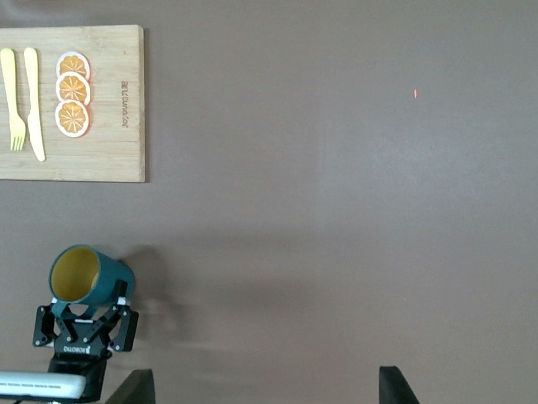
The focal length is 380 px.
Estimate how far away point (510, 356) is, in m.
0.562
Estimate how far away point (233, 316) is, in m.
0.614
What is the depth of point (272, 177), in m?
0.583
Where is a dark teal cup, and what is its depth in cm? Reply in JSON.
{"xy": [88, 278], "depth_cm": 56.0}
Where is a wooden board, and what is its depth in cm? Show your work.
Position in the image: (107, 154)
Edges: (59, 28), (59, 179)
Apparent size = 179 - 28 = 151 px
Real size: about 23.3 cm
Depth = focal length * real size / apparent size = 380 * 23.3 / 151 = 58.6 cm
